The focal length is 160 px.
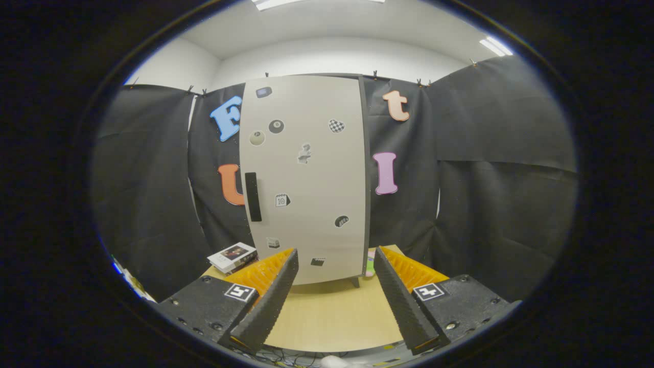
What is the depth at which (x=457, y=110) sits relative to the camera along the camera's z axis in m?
0.734

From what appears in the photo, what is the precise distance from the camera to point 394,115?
102.9 centimetres

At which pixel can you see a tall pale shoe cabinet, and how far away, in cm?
(311,173), 48.0 cm

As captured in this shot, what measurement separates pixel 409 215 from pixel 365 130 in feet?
3.059

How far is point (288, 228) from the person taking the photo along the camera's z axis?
1.617ft

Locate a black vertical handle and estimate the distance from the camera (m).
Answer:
(253, 196), 0.451 m

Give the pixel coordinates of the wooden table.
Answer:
(332,317)

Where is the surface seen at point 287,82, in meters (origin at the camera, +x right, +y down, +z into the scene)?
(-0.139, -0.379, 0.406)

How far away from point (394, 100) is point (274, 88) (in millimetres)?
974

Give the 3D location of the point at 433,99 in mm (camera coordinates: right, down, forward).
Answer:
(808, -790, 932)

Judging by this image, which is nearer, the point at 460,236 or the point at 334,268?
the point at 334,268

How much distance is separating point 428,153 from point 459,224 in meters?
0.640

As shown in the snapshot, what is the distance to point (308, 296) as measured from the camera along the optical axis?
0.550 metres

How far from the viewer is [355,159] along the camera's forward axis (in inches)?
19.65

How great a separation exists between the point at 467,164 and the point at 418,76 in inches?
38.82

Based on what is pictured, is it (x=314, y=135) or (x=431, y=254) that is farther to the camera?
(x=431, y=254)

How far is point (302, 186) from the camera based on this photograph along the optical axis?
48.0cm

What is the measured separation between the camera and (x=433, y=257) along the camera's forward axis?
43.54 inches

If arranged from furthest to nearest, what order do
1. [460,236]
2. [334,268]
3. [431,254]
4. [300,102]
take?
[431,254] → [460,236] → [334,268] → [300,102]

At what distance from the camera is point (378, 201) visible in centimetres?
112.3
